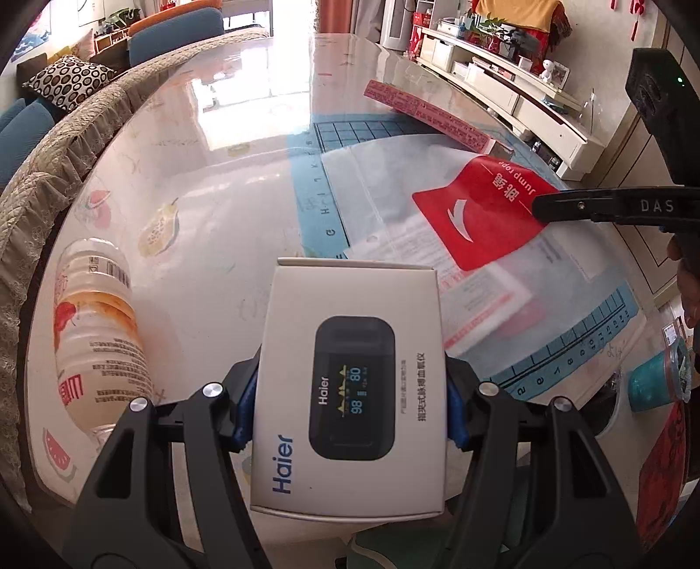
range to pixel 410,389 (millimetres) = 73
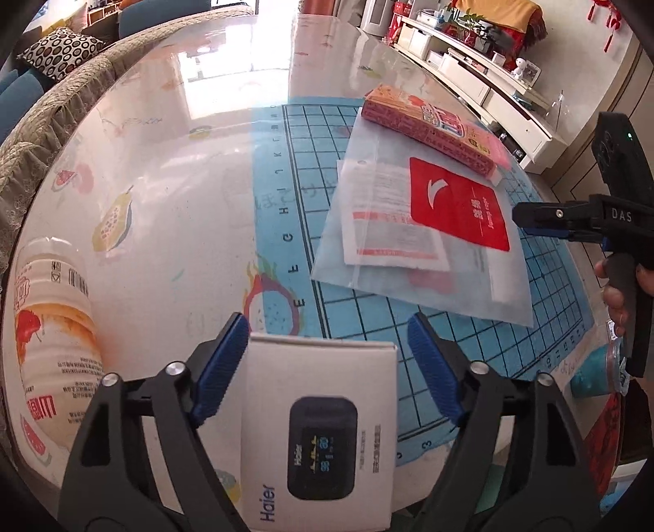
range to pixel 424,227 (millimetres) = 183
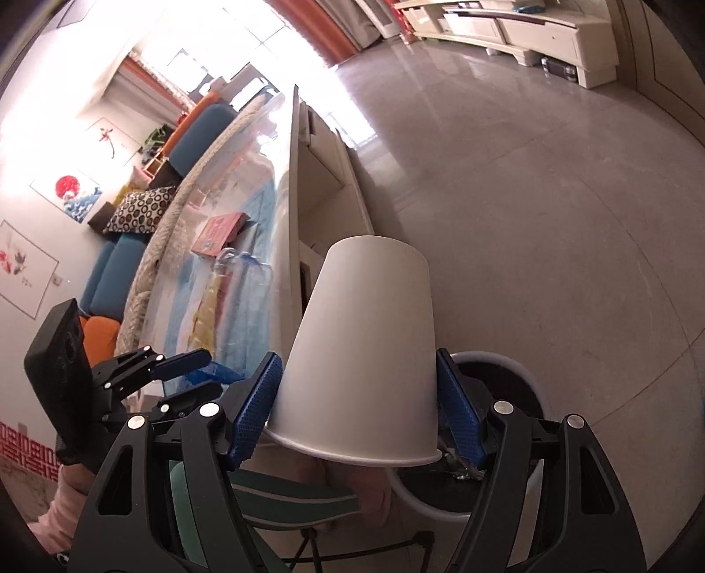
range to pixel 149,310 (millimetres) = 653
